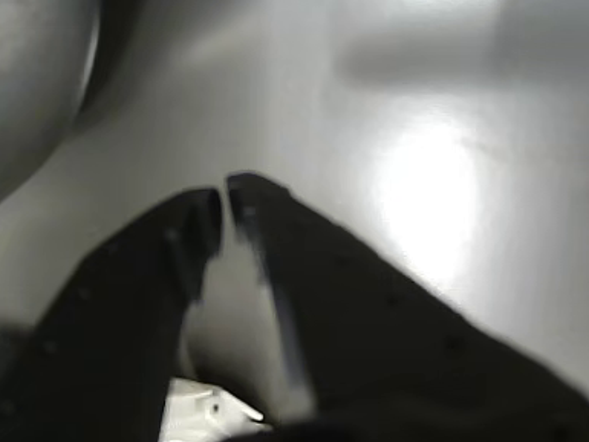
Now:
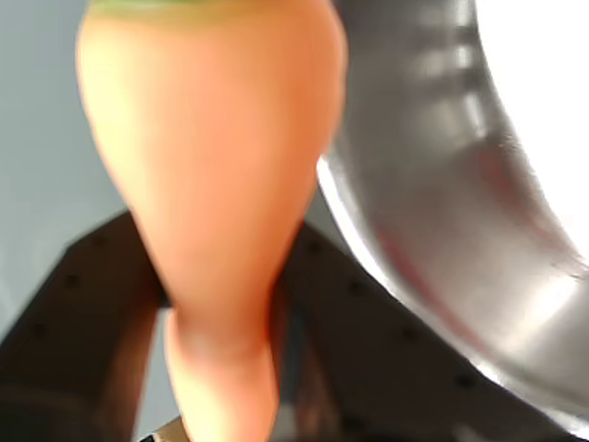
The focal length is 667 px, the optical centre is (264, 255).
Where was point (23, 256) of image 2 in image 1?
out of view
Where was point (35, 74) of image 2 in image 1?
out of view
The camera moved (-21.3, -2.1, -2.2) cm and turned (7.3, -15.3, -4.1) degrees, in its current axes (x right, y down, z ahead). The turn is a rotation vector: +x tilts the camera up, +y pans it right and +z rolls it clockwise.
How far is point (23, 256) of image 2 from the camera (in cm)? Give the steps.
Same point in image 1: out of view, so can't triangulate
Depth by eye ≈ 43.3 cm
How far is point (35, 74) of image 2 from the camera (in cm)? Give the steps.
Same point in image 1: out of view, so can't triangulate
Depth by eye ≈ 39.9 cm
